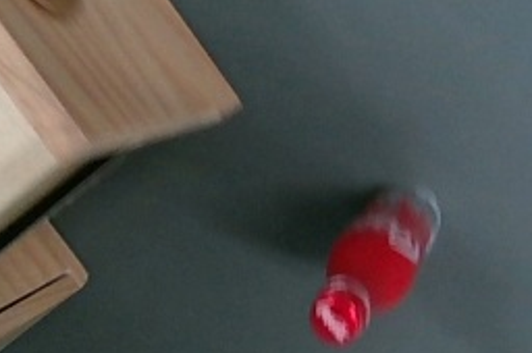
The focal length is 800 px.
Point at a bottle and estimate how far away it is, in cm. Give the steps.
Pixel: (377, 256)
Endpoints: (333, 246), (412, 283)
Size in pixels = √((412 - 333)² + (283 - 246)²) = 87 px
Physical size ≈ 5.3 cm
Distance = focal length · physical size / size in pixels = 800 · 5.3 / 87 = 48.7 cm
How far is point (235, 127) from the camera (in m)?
0.60
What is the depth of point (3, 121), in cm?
39.2
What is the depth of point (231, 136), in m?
0.60
